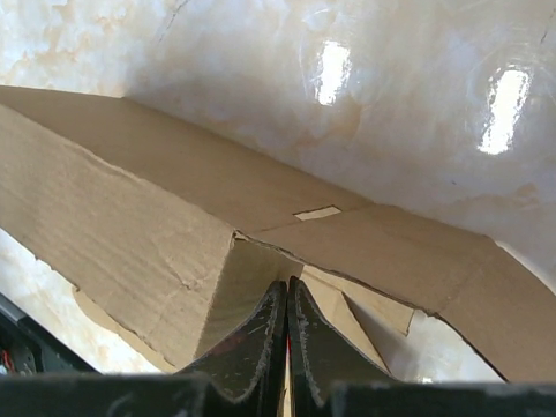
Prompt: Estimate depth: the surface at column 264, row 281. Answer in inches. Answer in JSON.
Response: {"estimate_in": 5.6}

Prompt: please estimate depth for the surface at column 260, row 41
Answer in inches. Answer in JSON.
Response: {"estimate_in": 8.4}

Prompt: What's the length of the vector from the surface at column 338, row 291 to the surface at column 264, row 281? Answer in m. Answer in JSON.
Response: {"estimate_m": 0.085}

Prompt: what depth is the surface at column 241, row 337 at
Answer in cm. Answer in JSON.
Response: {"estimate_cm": 9.5}

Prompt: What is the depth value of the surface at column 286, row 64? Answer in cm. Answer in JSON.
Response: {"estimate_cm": 20.8}

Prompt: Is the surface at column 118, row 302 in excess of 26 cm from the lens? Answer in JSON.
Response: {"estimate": false}

